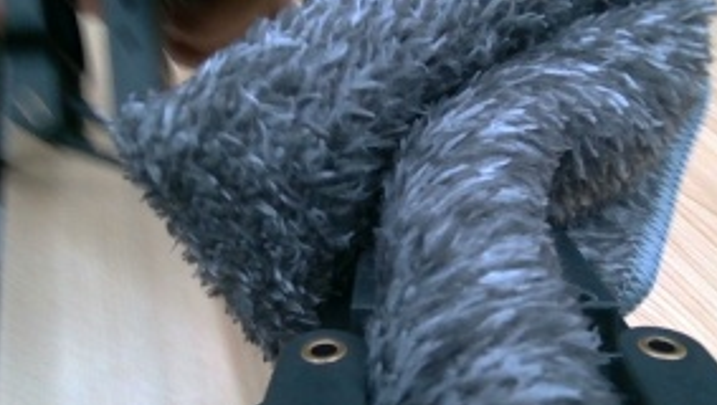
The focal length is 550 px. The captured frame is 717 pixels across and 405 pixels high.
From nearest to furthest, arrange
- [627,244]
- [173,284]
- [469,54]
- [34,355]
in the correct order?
1. [469,54]
2. [627,244]
3. [34,355]
4. [173,284]

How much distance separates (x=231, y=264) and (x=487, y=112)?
0.050m

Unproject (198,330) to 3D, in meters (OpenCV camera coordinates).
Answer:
(-0.065, 0.053, 0.231)

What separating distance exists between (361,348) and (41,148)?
11.26 inches

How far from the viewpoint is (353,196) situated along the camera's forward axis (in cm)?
9.1

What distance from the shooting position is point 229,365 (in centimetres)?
22.0

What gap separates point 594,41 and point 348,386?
6.7cm

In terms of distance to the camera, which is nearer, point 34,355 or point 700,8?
point 700,8

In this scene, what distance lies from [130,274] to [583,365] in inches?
8.87

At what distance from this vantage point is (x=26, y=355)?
0.723 ft

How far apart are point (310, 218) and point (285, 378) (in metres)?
0.030

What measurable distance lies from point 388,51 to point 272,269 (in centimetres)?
4.1

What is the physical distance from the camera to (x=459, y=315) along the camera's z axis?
0.225 ft

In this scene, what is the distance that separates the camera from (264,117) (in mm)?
88

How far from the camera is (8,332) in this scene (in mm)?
227

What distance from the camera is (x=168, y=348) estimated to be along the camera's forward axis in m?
0.225

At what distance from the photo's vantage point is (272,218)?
91 millimetres

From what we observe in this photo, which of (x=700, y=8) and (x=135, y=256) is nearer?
(x=700, y=8)

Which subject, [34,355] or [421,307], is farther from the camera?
[34,355]

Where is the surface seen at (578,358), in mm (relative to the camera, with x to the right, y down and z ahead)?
(27, 19, 63)

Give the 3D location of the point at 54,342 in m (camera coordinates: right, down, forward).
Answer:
(-0.118, 0.055, 0.225)

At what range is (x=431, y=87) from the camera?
0.089m

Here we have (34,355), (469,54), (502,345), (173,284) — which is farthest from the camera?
(173,284)
